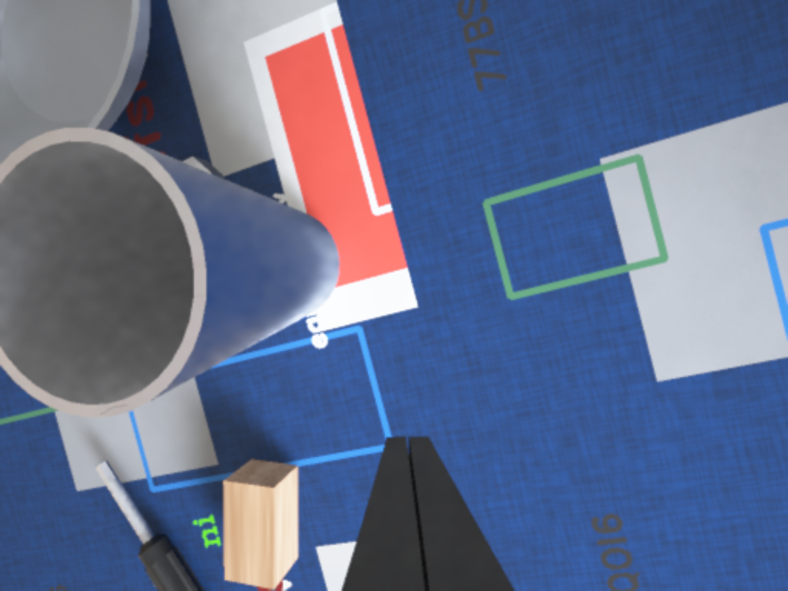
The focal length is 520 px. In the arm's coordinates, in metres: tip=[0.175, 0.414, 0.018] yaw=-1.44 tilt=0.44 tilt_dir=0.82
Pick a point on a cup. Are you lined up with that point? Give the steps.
Cup: at (134, 270)
Where the gripper would land: (437, 394)
Offset right in the image ≈ -0.090 m
Offset up in the image ≈ 0.053 m
Image right, in the arm's axes = (cos(yaw), sin(yaw)) = (cos(-1.44), sin(-1.44)) = (0.130, -0.991)
Image up, in the arm's axes = (-sin(yaw), cos(yaw)) = (0.991, 0.130)
Move = offset right × image right + offset up × image up = -0.090 × (0.130, -0.991) + 0.053 × (0.991, 0.130) = (0.041, 0.096) m
New position = tip + move = (0.175, 0.414) + (0.041, 0.096) = (0.216, 0.510) m
Distance to move = √(0.041² + 0.096²) = 0.104 m
Lined up (within 0.02 m)? 0.104 ≥ 0.02, so no
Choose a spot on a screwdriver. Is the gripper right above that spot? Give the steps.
Screwdriver: at (156, 545)
Where the gripper would land: (437, 394)
Offset right in the image ≈ -0.129 m
Offset up in the image ≈ -0.075 m
Image right, in the arm's axes = (cos(yaw), sin(yaw)) = (cos(-1.44), sin(-1.44)) = (0.130, -0.991)
Image up, in the arm's axes = (-sin(yaw), cos(yaw)) = (0.991, 0.130)
Move = offset right × image right + offset up × image up = -0.129 × (0.130, -0.991) + (-0.075) × (0.991, 0.130) = (-0.091, 0.118) m
New position = tip + move = (0.175, 0.414) + (-0.091, 0.118) = (0.084, 0.532) m
Distance to move = √((-0.091)² + 0.118²) = 0.149 m
Lined up (within 0.02 m)? 0.149 ≥ 0.02, so no
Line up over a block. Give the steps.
Block: at (260, 522)
Where the gripper would land: (437, 394)
Offset right in the image ≈ -0.069 m
Offset up in the image ≈ -0.050 m
Image right, in the arm's axes = (cos(yaw), sin(yaw)) = (cos(-1.44), sin(-1.44)) = (0.130, -0.991)
Image up, in the arm's axes = (-sin(yaw), cos(yaw)) = (0.991, 0.130)
Move = offset right × image right + offset up × image up = -0.069 × (0.130, -0.991) + (-0.050) × (0.991, 0.130) = (-0.059, 0.062) m
New position = tip + move = (0.175, 0.414) + (-0.059, 0.062) = (0.116, 0.476) m
Distance to move = √((-0.059)² + 0.062²) = 0.086 m
Lined up before the move (within 0.02 m)? 0.086 ≥ 0.02, so no
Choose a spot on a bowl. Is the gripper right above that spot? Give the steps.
Bowl: at (68, 65)
Where the gripper would land: (437, 394)
Offset right in the image ≈ -0.169 m
Offset up in the image ≈ 0.145 m
Image right, in the arm's axes = (cos(yaw), sin(yaw)) = (cos(-1.44), sin(-1.44)) = (0.130, -0.991)
Image up, in the arm's axes = (-sin(yaw), cos(yaw)) = (0.991, 0.130)
Move = offset right × image right + offset up × image up = -0.169 × (0.130, -0.991) + 0.145 × (0.991, 0.130) = (0.122, 0.186) m
New position = tip + move = (0.175, 0.414) + (0.122, 0.186) = (0.297, 0.600) m
Distance to move = √(0.122² + 0.186²) = 0.222 m
Lined up (within 0.02 m)? 0.222 ≥ 0.02, so no
